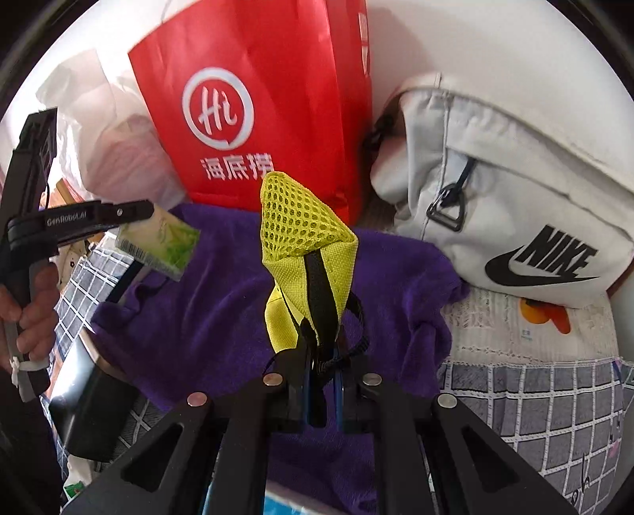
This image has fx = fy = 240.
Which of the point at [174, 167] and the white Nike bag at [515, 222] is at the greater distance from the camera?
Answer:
point at [174, 167]
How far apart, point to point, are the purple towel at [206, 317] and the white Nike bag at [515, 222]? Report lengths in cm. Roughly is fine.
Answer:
29
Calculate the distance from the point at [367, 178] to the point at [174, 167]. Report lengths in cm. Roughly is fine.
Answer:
24
